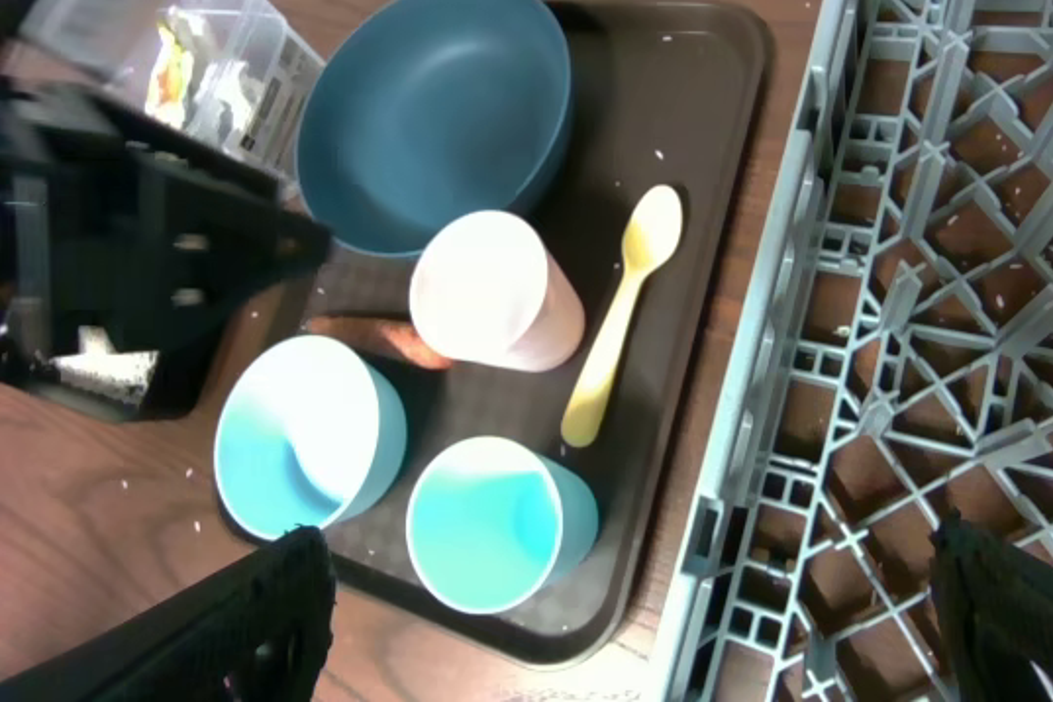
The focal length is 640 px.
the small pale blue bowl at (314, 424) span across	11.9 cm.
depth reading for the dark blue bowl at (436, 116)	46.0 cm.
